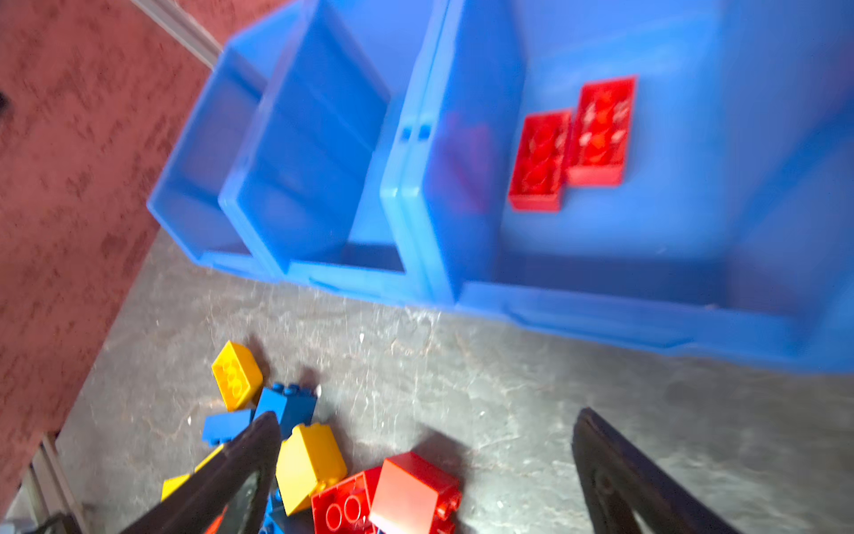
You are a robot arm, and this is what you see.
1. The blue lego seen at 223,425, relative to the gripper: left side or right side? Tell me briefly.
Left, no doubt.
2. How far must the end effector move forward until its tips are level with the blue lego seen at 223,425? Tell me briefly.
0.113 m more.
